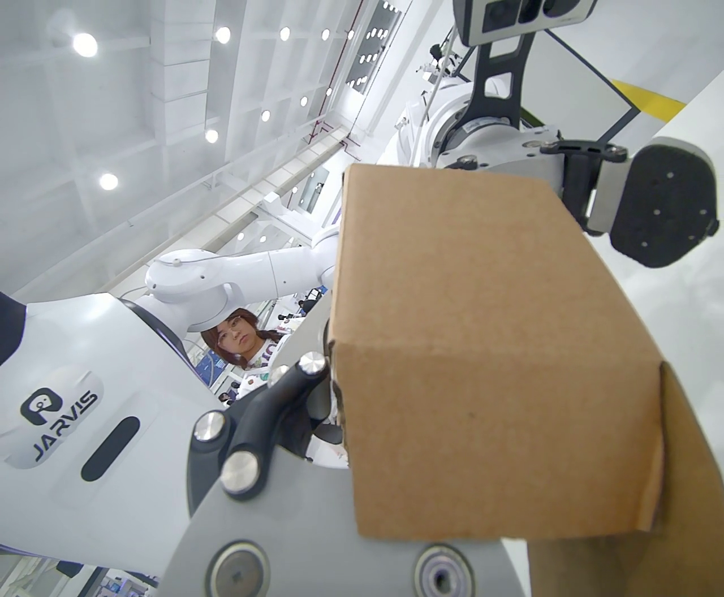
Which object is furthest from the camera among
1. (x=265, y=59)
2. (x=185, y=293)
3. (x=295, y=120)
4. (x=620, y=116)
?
(x=295, y=120)

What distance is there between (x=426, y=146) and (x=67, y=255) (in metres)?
5.525

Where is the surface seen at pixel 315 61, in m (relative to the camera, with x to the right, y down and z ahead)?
(-0.834, -4.877, 5.656)

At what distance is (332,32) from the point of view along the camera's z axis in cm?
543.7

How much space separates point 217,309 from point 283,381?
0.460 meters

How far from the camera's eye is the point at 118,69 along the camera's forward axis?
3.097m

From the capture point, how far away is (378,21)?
17.753ft

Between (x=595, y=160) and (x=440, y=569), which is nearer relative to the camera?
(x=440, y=569)

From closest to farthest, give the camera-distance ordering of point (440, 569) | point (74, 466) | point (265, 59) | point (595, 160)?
point (440, 569)
point (595, 160)
point (74, 466)
point (265, 59)

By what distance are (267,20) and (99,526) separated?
6.181m

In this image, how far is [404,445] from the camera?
0.054 m

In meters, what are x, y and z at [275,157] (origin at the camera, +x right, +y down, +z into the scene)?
(-1.898, -3.117, 6.490)

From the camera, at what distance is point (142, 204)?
440.6 cm

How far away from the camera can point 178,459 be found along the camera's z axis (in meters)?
0.318

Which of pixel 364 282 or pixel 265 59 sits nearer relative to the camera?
pixel 364 282

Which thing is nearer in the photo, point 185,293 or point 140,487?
point 140,487

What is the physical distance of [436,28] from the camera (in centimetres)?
465.5

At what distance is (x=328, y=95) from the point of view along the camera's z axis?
21.655ft

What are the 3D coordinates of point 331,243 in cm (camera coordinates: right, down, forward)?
(-4.3, -8.0, 51.6)

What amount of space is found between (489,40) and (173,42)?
5100mm

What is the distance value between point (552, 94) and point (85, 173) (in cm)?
513.2

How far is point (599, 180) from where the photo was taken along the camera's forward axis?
128 millimetres

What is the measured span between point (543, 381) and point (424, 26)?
6.969 metres
